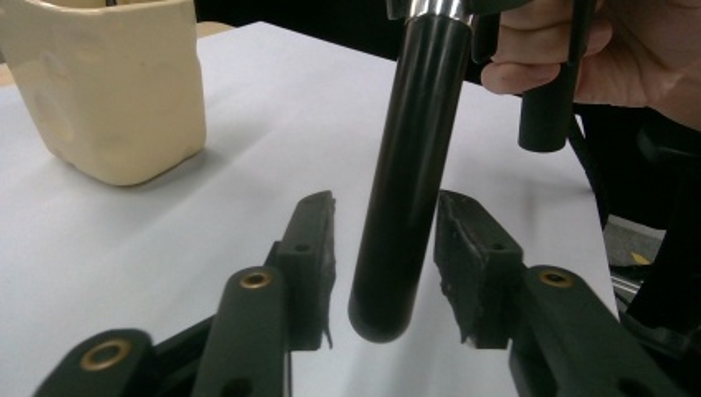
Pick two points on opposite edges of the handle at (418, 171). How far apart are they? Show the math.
Real size: about 1.5 cm
Edge pixels: (378, 163), (441, 176)
Apparent size = sqrt((441 - 378)^2 + (176 - 163)^2) = 64 px
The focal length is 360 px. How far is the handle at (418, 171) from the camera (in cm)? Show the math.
Distance from the camera = focal length * real size / apparent size = 360 * 1.5 / 64 = 8.4 cm
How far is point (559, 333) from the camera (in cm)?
5.5
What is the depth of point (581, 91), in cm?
19.4
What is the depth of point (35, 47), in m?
0.18
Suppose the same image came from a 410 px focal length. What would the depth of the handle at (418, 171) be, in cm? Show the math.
Distance from the camera = focal length * real size / apparent size = 410 * 1.5 / 64 = 9.6 cm
